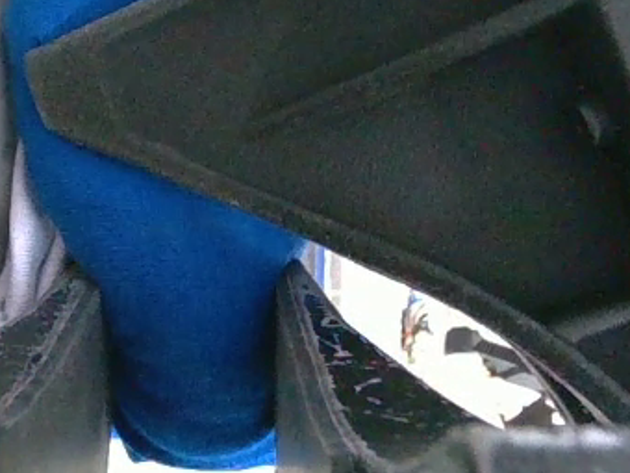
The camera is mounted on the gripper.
3D distance between the surface at <569, 321> and the surface at <154, 127> (m) = 0.063
nearest to cam (the surface at <588, 316>|the surface at <12, 260>) = surface at <588, 316>
camera-to-surface at <569, 321> distance (m) = 0.110
the surface at <541, 106> camera distance (m) = 0.110
camera-to-surface at <592, 117> distance (m) = 0.109
depth to the surface at <214, 67> (m) = 0.112
range the surface at <541, 106> to the surface at <214, 67> (m) = 0.045
distance camera to the surface at <154, 127> (m) = 0.114
